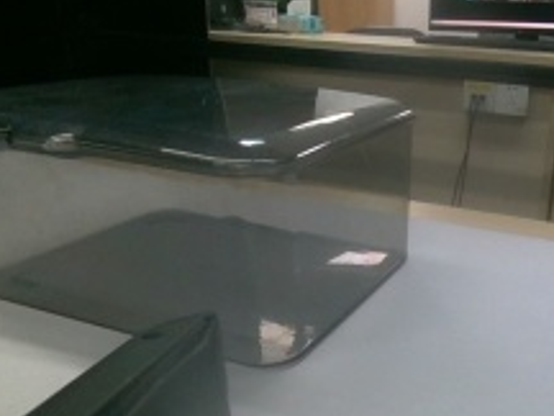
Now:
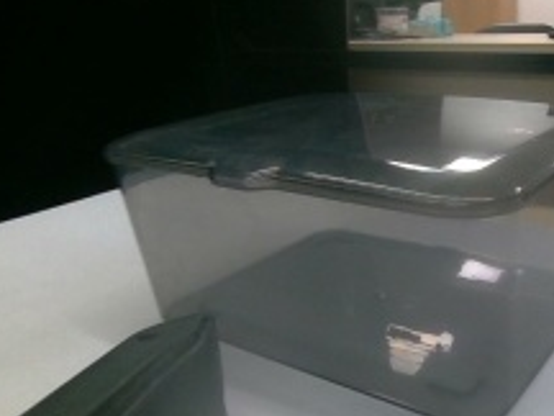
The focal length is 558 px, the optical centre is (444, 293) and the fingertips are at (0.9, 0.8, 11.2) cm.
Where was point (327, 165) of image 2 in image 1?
[123, 132]
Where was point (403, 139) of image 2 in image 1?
[204, 113]
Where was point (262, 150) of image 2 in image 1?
[64, 117]
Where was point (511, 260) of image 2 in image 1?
[318, 230]
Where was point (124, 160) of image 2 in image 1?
out of view
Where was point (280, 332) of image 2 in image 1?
[96, 296]
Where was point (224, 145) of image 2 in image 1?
[26, 112]
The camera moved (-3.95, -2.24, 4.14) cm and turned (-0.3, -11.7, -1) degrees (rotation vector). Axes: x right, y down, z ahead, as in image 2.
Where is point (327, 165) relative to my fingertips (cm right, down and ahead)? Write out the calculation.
Match in image 1: (123, 132)
Lens distortion: small
Corrected for the turn = (123, 132) rotated by (0.3, 11.7, 1) degrees = (263, 139)
Shift in x = 263 − 327 = -64 px
Pixels from centre = 263 − 444 = -181 px
Depth = (focal length × move right − pixels from centre × move ahead) ÷ shift = (558 × (-3.95) − (-181) × 4.14) ÷ (-64) = (-2204.1 − (-749.34)) ÷ (-64) = -1454.76 ÷ (-64) = 22.7 cm
Right of the camera = (x − centre x) × depth ÷ focal length = (327 − 444) × 22.7 ÷ 558 = -4.8 cm
Down from the camera = (y − centre y) × depth ÷ focal length = (165 − 293) × 22.7 ÷ 558 = -5.2 cm
From the fingertips = (right, down, depth) − fingertips = (-4.8, -5.2, 22.7) − (0.9, 0.8, 11.2) = (-5.7, -6.0, 11.5) cm
If I closed now, would that point be between the fingertips? no
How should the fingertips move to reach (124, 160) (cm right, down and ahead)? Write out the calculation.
Match in image 1: out of view, so can't triangulate
Depth by eye ≈ 27.6 cm
Right of the camera ≈ -16.0 cm
Down from the camera ≈ -6.6 cm
From the fingertips = (right, down, depth) − fingertips = (-16.0, -6.6, 27.6) − (0.9, 0.8, 11.2) = (-16.9, -7.4, 16.4) cm
If I closed now, would that point be between the fingertips? no
